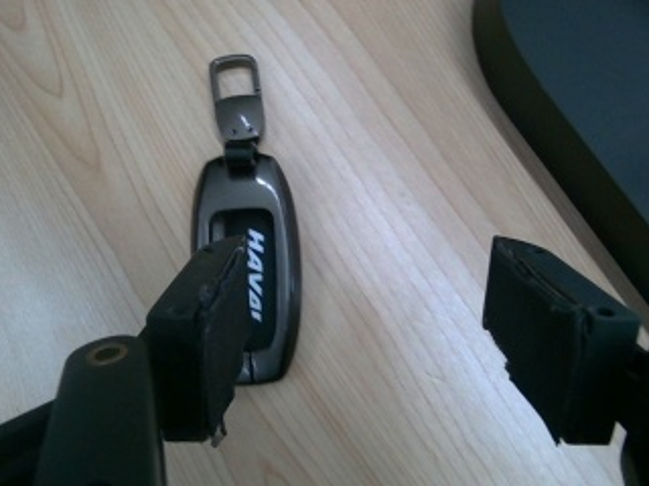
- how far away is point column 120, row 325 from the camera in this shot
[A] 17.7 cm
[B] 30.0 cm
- A
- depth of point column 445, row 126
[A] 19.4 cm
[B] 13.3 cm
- A
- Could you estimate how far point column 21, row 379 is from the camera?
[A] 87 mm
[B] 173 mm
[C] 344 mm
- B
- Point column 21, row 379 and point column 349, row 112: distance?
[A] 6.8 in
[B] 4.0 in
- A
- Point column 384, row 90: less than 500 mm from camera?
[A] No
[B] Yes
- B
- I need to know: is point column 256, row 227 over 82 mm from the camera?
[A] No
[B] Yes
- B
